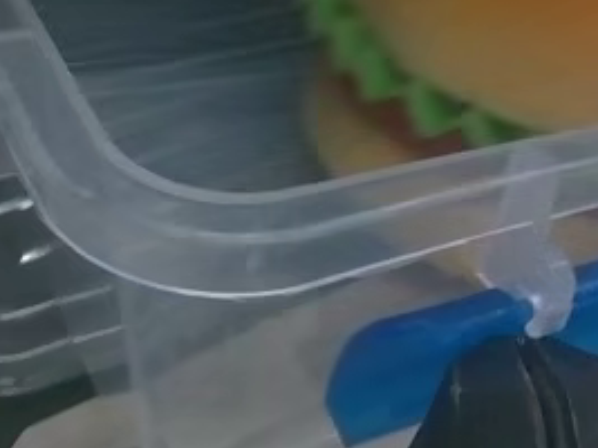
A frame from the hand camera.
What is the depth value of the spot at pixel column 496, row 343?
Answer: ~9.0 cm
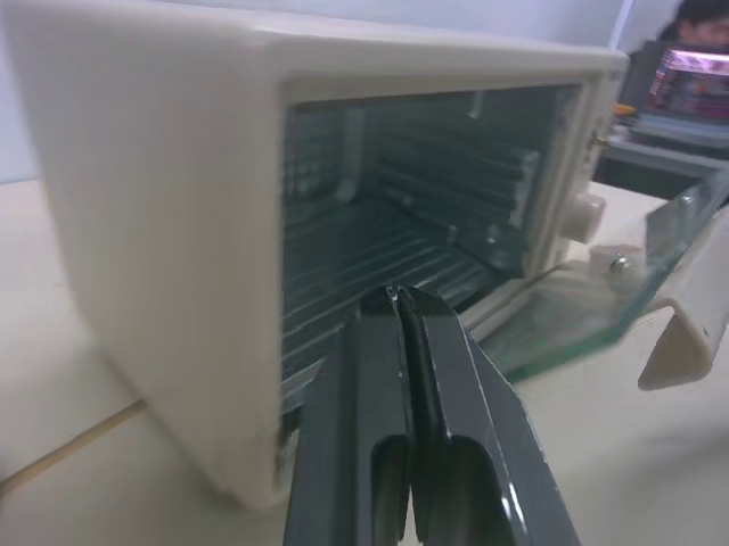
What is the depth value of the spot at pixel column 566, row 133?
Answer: ~26.3 cm
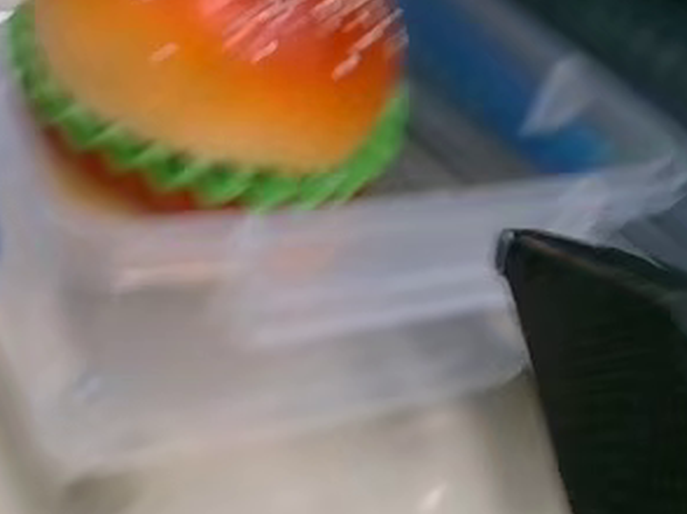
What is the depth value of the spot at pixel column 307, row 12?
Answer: ~20.6 cm
